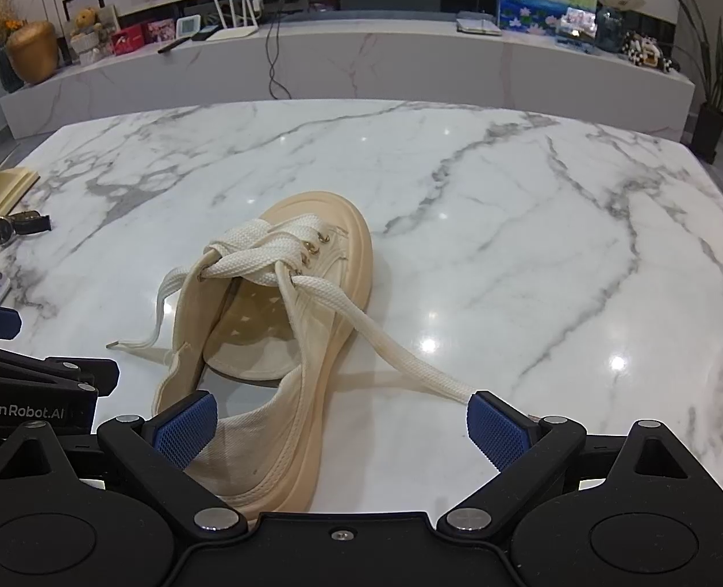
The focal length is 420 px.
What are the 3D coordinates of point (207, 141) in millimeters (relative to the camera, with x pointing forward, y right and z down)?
(533, -207, -207)

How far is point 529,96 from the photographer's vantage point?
1350 mm

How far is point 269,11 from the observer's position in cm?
147.8

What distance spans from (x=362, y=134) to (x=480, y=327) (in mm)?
318

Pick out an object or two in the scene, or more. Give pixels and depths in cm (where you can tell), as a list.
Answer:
- counter (519, 228): 37.5 cm
- watch (11, 228): 40.8 cm
- sneaker (284, 320)

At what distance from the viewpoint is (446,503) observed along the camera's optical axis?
0.712ft

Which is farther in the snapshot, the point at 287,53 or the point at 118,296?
the point at 287,53

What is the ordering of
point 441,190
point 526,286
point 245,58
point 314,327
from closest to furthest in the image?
point 314,327, point 526,286, point 441,190, point 245,58

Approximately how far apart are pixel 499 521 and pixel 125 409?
0.28m

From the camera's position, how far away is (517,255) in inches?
13.81

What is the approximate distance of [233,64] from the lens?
1.46m

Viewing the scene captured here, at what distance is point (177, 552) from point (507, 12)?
1773mm

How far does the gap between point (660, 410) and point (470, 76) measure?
1.41m

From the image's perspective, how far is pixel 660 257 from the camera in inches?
13.50

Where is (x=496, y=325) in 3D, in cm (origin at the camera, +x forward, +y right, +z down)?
(30.1, 9.7, 2.3)

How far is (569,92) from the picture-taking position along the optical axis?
1.30m

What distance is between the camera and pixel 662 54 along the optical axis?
3.761 ft

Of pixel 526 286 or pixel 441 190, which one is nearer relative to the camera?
pixel 526 286
